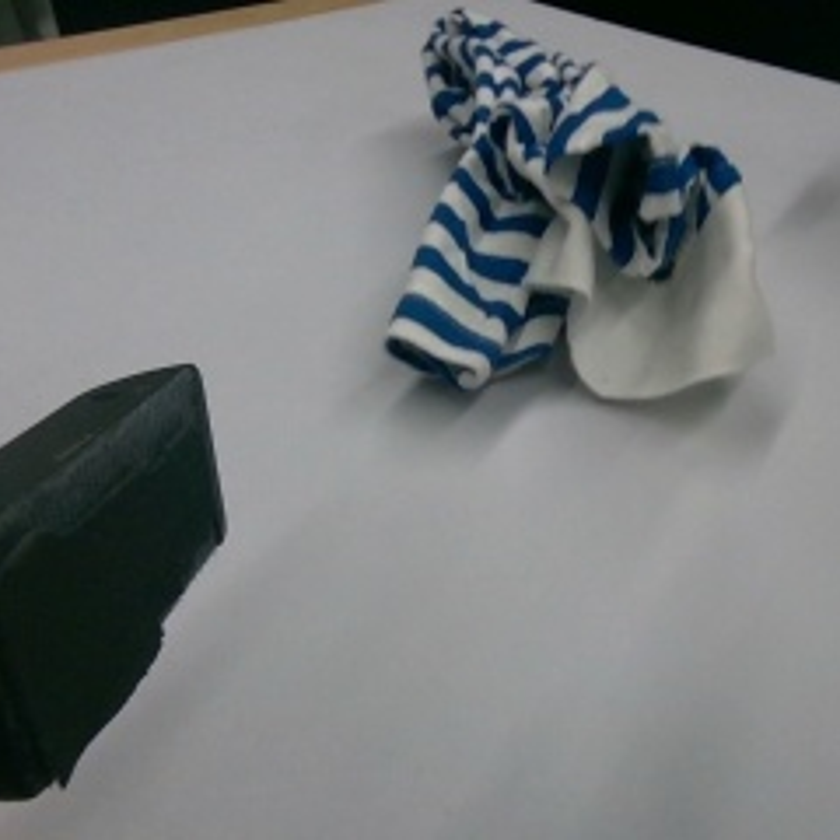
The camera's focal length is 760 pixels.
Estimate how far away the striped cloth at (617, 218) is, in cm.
22.5
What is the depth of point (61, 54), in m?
0.417
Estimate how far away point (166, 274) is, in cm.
25.3
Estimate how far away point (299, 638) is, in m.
0.152
